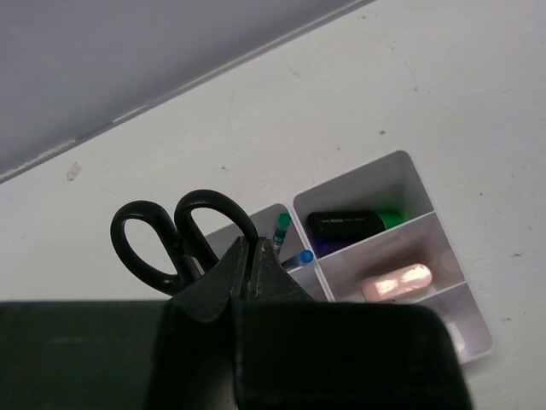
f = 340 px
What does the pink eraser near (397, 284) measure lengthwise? Probably 62mm.
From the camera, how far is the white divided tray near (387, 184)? Estimated at 277mm.
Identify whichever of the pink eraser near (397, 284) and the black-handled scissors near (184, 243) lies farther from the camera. It's the pink eraser.
